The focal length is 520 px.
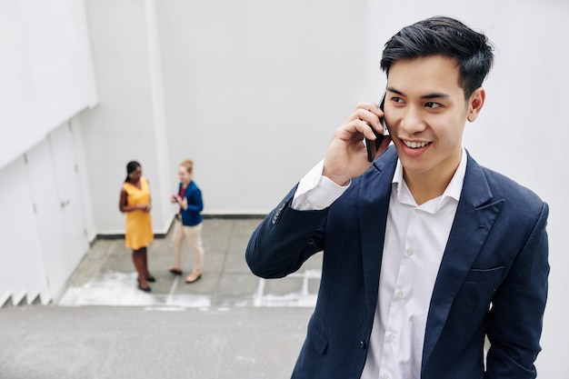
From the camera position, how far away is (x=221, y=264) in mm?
8477

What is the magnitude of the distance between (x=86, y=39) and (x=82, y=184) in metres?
2.42

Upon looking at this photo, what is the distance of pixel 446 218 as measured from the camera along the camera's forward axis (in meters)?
1.65

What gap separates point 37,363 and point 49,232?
4145 mm

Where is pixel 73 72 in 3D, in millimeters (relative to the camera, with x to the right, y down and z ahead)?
(-3160, -1753, 7770)

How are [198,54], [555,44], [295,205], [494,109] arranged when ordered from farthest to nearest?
[198,54], [494,109], [555,44], [295,205]

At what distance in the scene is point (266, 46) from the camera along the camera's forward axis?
9.12 metres

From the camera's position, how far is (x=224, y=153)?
9789mm

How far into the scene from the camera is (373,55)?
816 centimetres

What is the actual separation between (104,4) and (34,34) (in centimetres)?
208

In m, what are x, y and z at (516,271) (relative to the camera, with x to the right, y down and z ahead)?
(0.71, 0.25, 1.58)

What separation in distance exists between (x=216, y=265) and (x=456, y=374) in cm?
693

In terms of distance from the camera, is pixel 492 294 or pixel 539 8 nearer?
pixel 492 294

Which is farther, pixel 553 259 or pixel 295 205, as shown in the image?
pixel 553 259

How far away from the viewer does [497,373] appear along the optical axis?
175 centimetres

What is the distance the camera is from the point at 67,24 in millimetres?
7566

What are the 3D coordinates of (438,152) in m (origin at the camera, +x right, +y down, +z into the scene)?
(0.44, -0.11, 1.50)

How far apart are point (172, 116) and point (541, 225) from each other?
8582 millimetres

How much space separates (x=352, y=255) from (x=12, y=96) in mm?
5511

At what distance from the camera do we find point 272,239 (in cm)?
164

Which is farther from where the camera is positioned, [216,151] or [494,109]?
[216,151]

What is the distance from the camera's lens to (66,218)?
8148mm

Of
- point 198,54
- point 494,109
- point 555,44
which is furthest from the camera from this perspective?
point 198,54
